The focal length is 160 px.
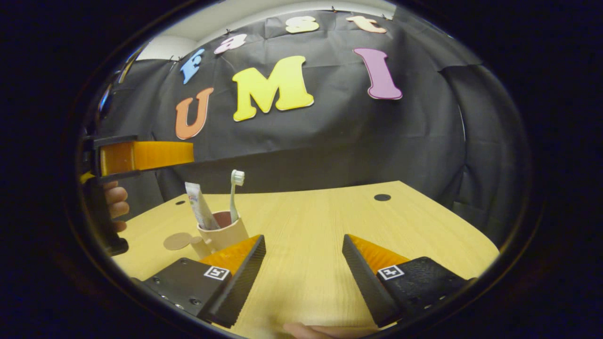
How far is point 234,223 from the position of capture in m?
0.18

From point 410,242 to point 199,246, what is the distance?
0.33 meters

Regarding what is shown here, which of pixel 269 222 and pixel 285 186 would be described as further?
pixel 285 186

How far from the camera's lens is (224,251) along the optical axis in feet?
0.32

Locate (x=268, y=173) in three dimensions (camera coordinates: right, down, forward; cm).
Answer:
(-13.7, -0.4, 58.9)

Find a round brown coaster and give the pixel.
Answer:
(177, 240)

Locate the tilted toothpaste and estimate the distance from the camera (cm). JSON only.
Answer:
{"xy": [199, 212], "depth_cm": 16.6}

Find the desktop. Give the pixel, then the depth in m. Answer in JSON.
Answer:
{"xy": [330, 212], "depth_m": 0.371}

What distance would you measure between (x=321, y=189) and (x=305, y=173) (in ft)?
0.31

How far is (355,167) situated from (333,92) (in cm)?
32.8

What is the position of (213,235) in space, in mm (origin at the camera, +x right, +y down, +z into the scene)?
(-119, 93, 158)

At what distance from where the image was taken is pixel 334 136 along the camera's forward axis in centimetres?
51.4

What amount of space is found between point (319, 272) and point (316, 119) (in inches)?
19.95

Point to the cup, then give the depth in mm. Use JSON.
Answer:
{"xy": [225, 234], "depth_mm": 168}

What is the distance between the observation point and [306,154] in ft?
1.80

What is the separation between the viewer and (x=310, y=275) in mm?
172

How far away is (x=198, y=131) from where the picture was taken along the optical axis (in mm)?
601

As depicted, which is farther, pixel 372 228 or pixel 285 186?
pixel 285 186

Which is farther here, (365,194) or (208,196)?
(208,196)

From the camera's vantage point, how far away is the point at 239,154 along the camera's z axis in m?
0.58

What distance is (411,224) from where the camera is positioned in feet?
0.79

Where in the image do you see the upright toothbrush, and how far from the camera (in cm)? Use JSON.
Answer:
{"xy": [233, 208], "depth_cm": 19.0}
